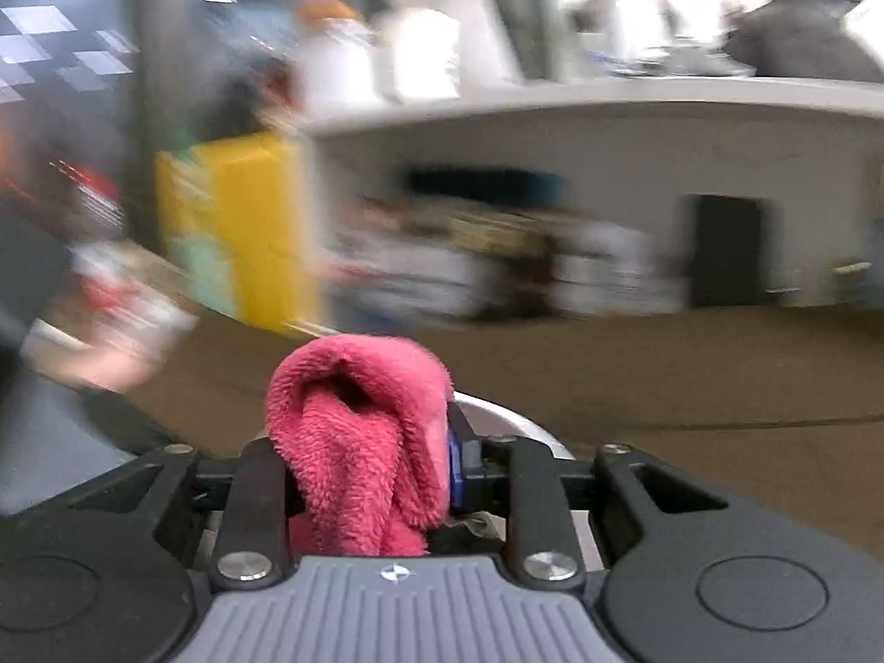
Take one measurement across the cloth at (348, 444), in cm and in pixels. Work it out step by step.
Physical span ≈ 3.4 cm
Opposite edges: (273, 443), (449, 447)
Apparent span = √((449 - 273)² + (447 - 443)²) = 176 px
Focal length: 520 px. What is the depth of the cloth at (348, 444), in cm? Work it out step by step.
Depth = focal length · physical span / apparent span = 520 · 3.4 / 176 = 10.0 cm
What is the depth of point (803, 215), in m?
0.36
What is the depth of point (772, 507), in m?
0.20
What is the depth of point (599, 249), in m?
0.44
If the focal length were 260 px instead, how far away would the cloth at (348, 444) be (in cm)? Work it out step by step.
Depth = focal length · physical span / apparent span = 260 · 3.4 / 176 = 5.0 cm
